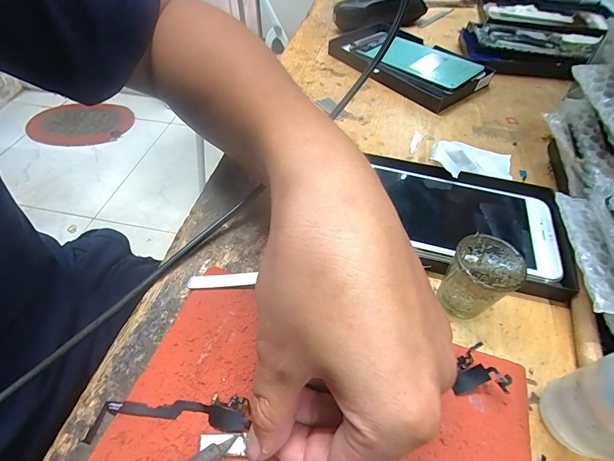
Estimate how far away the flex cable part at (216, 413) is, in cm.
16.9
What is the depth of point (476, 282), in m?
0.180
